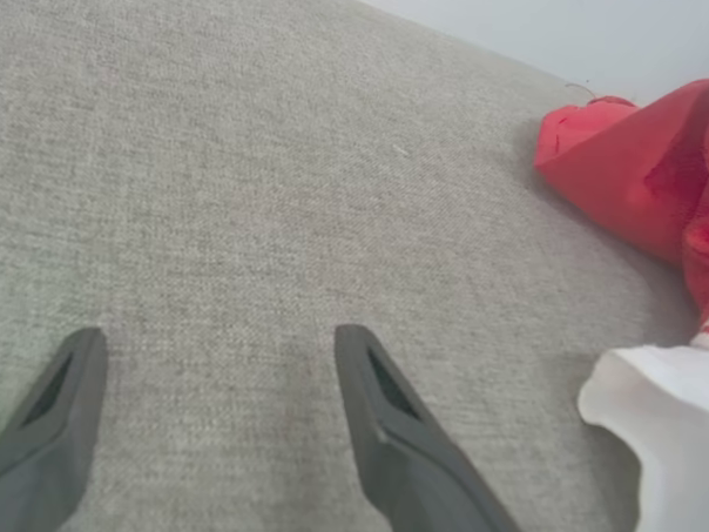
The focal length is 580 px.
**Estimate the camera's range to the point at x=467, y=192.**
18.5 cm

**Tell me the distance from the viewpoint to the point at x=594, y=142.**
19.5 cm

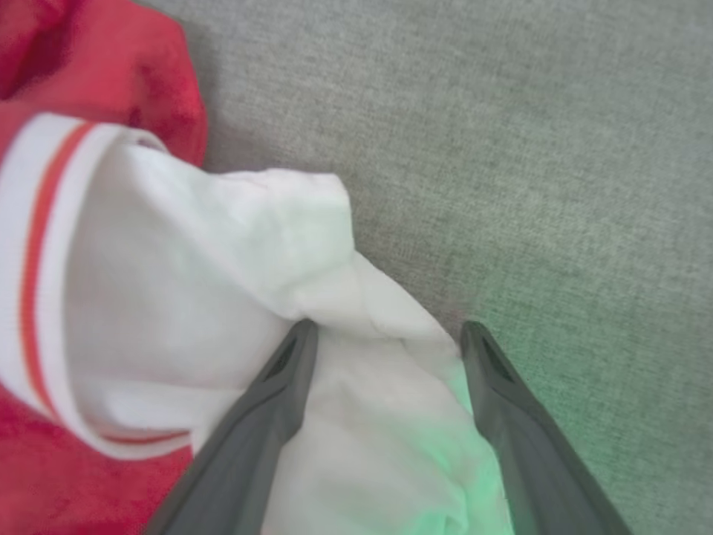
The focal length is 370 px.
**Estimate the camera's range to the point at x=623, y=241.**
10.3 cm

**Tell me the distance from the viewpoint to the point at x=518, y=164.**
10.8 cm

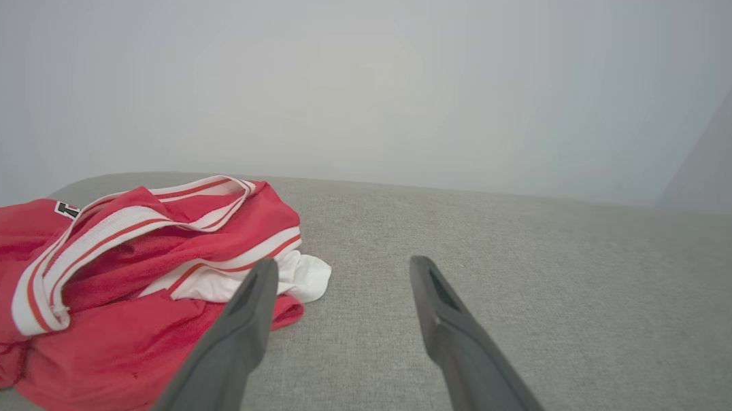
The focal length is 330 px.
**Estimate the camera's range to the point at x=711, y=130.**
63.3 cm

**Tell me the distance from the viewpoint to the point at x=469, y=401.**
6.4 cm

